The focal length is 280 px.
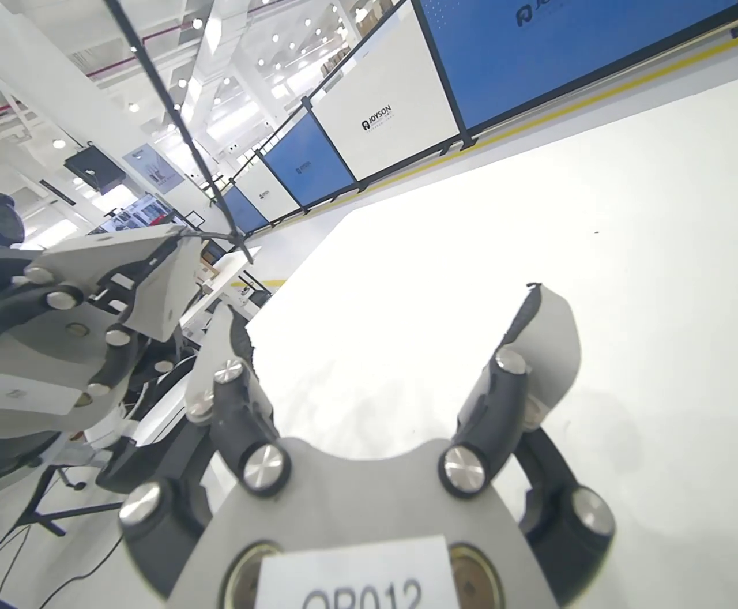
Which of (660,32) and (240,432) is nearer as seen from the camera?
(240,432)

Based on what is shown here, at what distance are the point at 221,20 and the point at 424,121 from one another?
4.719 meters

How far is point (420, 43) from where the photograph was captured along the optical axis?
1870 millimetres

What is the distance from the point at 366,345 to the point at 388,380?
0.204 feet

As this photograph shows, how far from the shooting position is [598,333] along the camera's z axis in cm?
18.2

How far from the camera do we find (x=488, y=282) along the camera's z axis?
269mm

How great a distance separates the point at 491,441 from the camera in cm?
6.3

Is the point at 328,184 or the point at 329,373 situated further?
the point at 328,184

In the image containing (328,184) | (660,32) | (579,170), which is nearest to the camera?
(579,170)

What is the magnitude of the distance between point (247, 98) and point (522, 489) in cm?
694.0

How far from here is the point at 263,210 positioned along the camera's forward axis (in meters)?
4.124

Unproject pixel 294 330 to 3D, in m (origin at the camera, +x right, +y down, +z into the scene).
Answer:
(-0.127, 0.064, 0.426)

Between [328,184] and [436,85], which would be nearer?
[436,85]

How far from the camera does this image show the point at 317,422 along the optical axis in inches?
10.37

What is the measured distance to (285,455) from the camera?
0.059m

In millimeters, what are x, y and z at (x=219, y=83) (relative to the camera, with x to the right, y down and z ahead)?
(-2940, -3955, 4876)

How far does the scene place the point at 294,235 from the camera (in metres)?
3.323

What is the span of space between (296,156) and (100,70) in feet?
12.020

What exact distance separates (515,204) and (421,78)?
2306 millimetres

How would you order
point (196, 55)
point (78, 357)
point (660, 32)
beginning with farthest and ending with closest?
point (196, 55), point (660, 32), point (78, 357)

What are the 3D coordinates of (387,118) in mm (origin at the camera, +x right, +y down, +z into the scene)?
(131, -1592, 2381)

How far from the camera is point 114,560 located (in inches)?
51.10

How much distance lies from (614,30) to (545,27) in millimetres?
349
